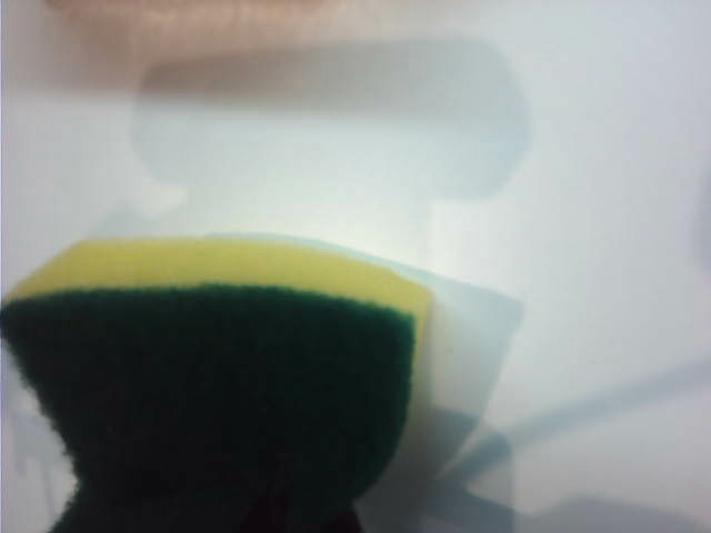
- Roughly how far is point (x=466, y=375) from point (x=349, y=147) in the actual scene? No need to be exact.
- 46 millimeters.
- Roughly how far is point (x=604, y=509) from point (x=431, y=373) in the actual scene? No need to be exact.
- 34 millimeters.
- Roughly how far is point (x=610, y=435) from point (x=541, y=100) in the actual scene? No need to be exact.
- 53 millimeters.
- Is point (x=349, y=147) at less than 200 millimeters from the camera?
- Yes.
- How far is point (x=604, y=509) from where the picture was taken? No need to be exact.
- 80 millimeters.
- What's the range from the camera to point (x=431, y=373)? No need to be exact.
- 90 millimeters.
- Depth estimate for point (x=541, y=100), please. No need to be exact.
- 79 millimeters.
